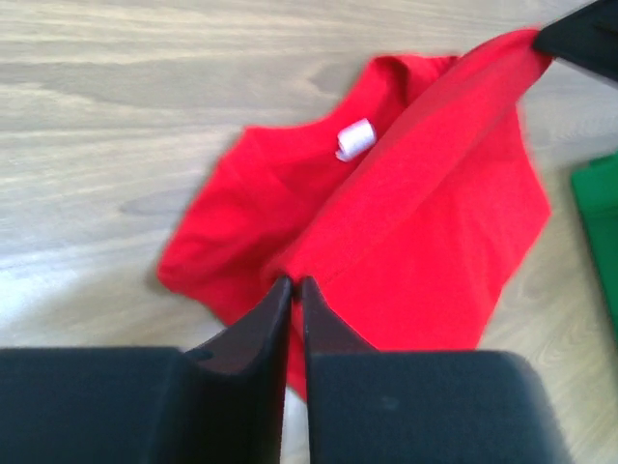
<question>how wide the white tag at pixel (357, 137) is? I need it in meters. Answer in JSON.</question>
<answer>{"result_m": 0.020}</answer>
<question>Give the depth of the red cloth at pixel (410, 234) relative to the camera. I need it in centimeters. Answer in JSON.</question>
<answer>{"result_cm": 28.9}</answer>
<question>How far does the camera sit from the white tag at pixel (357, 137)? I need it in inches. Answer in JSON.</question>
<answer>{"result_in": 10.3}</answer>
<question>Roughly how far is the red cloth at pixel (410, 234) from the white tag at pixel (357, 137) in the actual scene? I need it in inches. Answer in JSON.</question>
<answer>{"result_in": 3.3}</answer>
